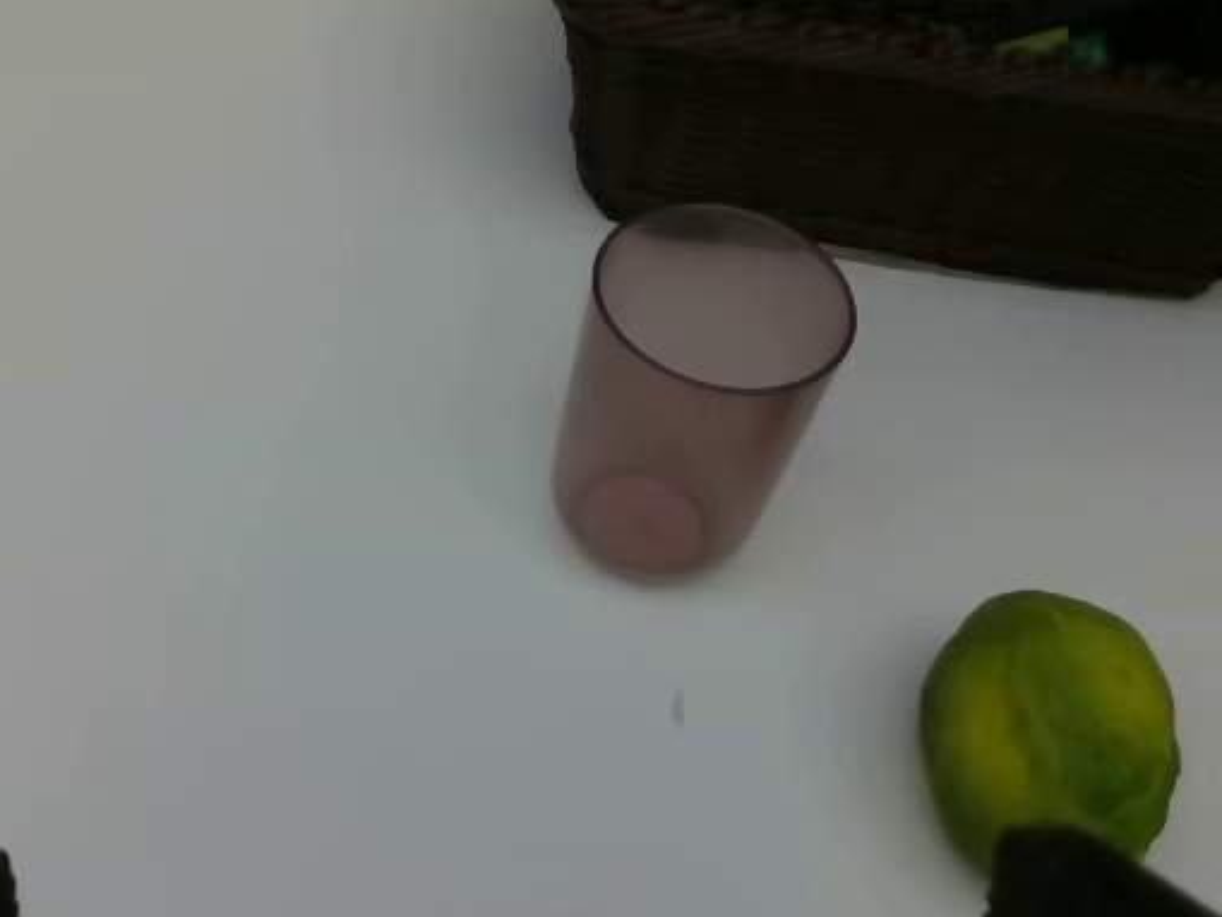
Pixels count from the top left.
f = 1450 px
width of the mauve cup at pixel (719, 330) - 0.064 meters
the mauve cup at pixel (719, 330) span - 0.108 meters
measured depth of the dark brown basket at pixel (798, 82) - 0.458 meters
